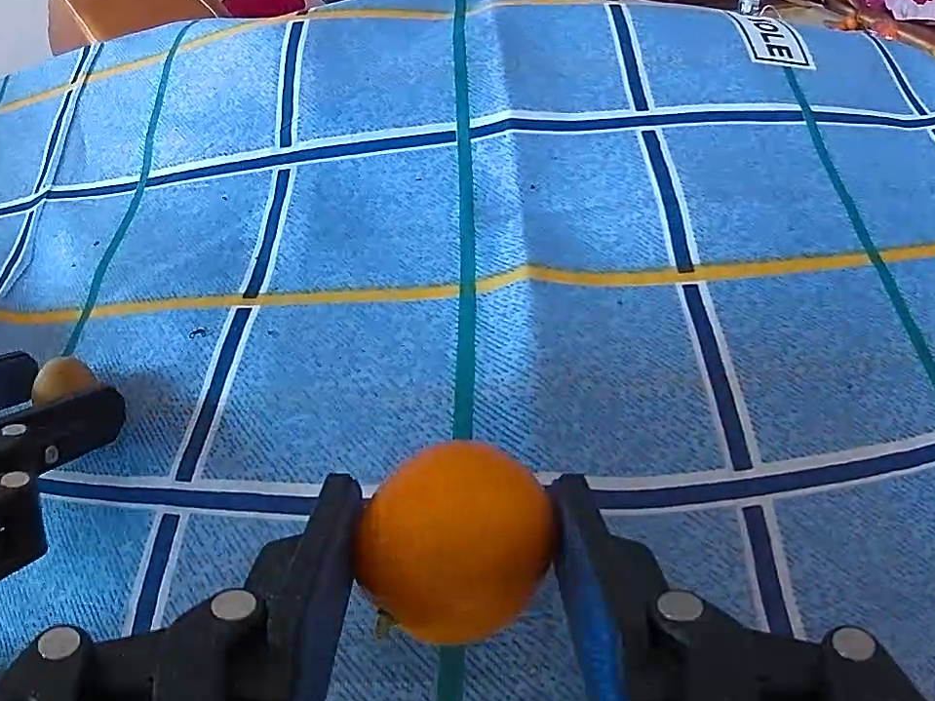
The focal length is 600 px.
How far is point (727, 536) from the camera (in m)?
0.131
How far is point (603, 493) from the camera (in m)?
0.143
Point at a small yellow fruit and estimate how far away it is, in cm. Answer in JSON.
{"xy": [66, 375], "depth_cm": 16.5}
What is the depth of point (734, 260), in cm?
19.1
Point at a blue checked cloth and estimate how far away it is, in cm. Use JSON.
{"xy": [846, 336], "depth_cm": 16.4}
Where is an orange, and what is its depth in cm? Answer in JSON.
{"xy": [456, 539], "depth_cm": 9.7}
